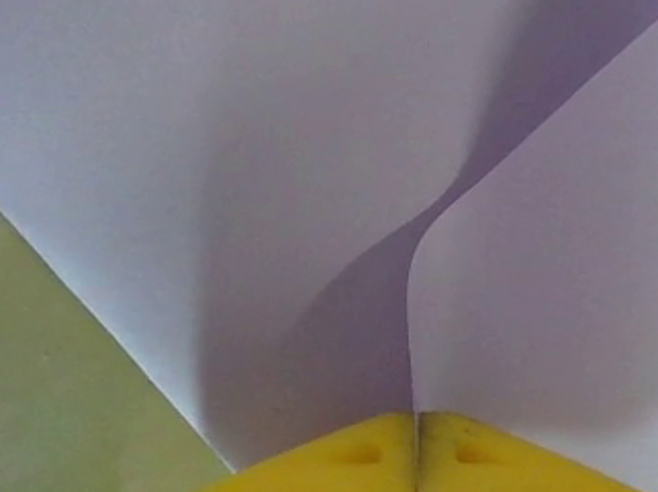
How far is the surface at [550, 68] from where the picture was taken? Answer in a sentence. It's about 10.0 cm away.
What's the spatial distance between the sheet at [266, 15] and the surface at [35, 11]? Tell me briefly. Straight line: 2.5 cm.
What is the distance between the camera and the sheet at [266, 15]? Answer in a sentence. It's 9.4 cm away.
